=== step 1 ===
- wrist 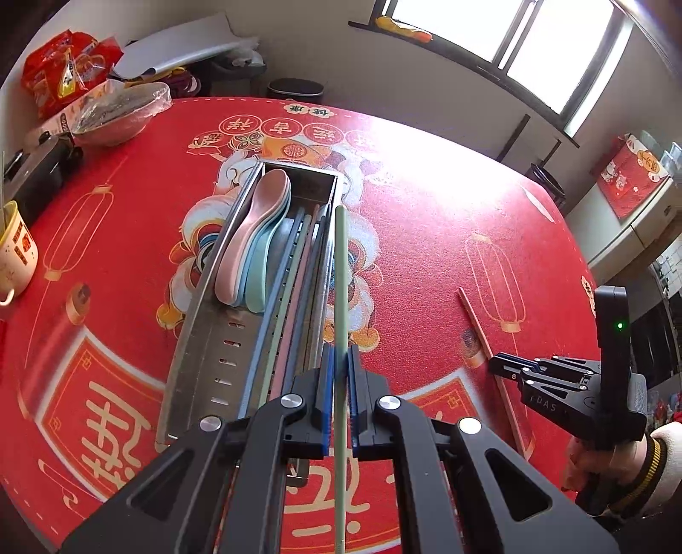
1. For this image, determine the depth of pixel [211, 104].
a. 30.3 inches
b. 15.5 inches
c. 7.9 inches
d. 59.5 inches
b
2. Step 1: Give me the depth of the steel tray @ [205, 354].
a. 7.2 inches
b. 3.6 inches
a
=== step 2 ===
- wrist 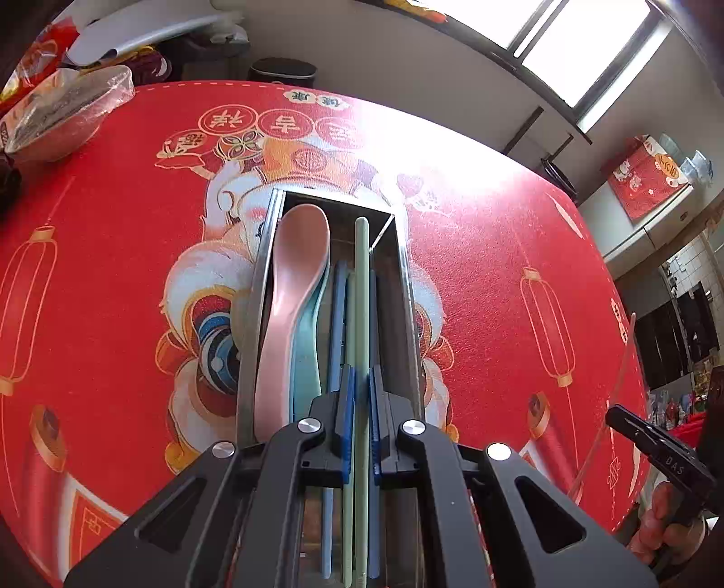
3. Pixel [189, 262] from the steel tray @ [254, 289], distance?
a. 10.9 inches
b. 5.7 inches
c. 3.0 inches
c
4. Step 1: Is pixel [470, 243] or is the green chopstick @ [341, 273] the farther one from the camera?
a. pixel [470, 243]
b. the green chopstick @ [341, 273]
a
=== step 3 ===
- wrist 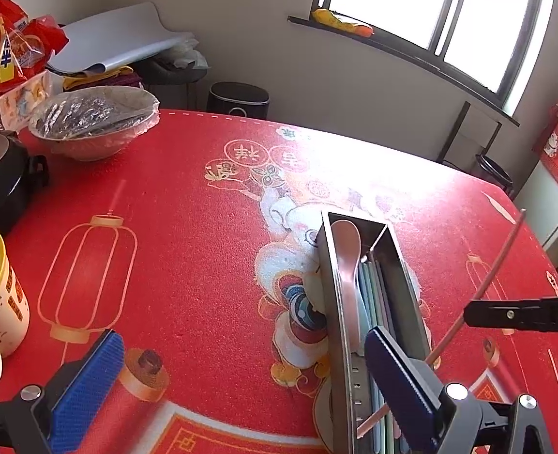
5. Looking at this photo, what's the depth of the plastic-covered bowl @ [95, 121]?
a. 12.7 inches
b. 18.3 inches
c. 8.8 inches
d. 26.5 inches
a
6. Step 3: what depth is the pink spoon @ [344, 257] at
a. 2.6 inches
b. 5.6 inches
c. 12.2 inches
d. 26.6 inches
c
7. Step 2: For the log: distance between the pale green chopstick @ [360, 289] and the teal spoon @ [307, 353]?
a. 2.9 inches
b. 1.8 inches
b
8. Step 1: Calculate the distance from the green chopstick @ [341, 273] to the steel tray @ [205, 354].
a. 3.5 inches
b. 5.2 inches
b
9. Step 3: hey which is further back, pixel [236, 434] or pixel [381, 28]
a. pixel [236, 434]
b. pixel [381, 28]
b
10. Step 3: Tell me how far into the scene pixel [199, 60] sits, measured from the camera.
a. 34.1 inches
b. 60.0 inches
a
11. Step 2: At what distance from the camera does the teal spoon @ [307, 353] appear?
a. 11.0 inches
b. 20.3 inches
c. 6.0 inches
c
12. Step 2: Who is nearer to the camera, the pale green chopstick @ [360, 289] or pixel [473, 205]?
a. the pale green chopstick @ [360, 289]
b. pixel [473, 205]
a
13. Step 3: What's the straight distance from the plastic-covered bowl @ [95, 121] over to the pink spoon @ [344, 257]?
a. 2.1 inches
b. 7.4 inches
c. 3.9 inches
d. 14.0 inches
d
